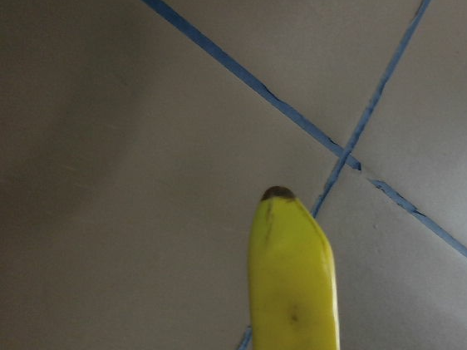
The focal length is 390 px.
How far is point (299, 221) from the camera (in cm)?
14.1
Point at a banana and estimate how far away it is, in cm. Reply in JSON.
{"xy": [291, 261], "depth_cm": 13.3}
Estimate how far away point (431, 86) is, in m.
0.437
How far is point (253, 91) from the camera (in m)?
0.340
